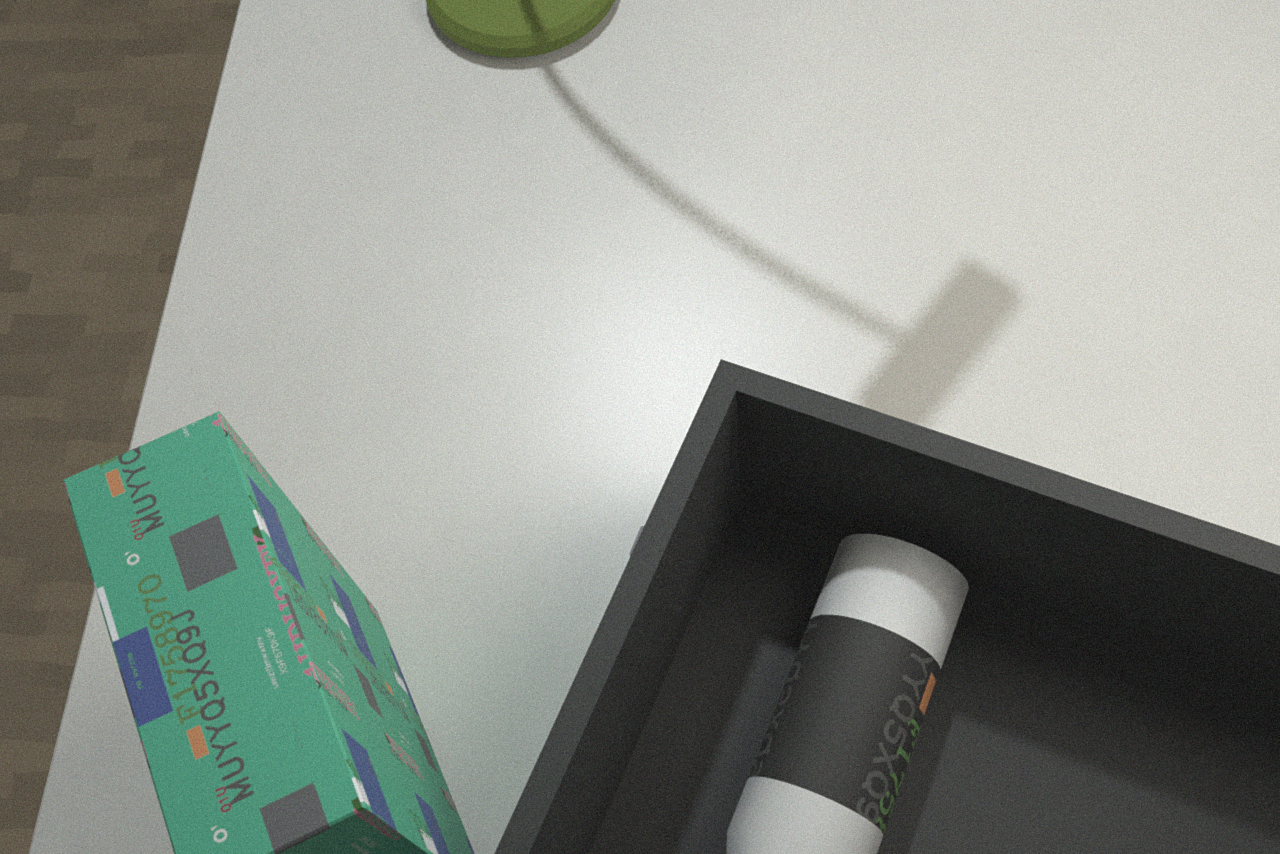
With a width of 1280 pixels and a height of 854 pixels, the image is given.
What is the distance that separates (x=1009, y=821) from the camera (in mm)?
587

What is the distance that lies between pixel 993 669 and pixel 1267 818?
127 mm

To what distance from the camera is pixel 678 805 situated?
60.1 cm

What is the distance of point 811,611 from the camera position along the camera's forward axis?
2.087 feet

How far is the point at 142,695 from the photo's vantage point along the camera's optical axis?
0.423 meters

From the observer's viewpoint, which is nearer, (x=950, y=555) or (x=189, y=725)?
(x=189, y=725)

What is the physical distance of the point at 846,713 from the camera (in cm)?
55.3

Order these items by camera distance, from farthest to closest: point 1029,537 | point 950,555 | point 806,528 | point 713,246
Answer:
point 713,246 > point 806,528 > point 950,555 > point 1029,537

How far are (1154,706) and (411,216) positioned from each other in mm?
459

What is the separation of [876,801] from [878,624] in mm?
72

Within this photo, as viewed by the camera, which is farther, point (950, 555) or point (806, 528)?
point (806, 528)

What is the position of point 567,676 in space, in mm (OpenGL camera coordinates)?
(-34, -117, -635)

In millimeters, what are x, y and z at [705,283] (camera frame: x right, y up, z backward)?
(35, 77, -725)

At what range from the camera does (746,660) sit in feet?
2.061

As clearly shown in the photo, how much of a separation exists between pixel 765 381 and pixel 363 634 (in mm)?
199

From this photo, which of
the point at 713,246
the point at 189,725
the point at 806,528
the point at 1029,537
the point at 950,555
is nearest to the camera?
the point at 189,725

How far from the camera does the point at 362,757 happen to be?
0.434 metres

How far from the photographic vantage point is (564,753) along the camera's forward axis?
49.8 centimetres

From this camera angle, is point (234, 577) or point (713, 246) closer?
point (234, 577)

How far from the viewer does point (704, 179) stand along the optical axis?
0.755m

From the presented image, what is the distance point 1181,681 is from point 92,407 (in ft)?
4.371

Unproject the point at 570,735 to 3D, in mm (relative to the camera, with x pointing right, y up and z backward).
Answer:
(-26, -114, -501)

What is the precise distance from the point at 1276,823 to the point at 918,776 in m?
0.150
